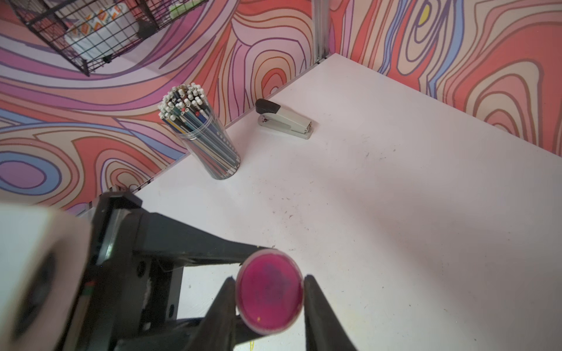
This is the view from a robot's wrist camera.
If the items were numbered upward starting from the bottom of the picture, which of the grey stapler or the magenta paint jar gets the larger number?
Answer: the grey stapler
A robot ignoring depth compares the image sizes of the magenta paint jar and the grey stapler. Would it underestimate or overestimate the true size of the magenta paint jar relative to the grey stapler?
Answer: overestimate
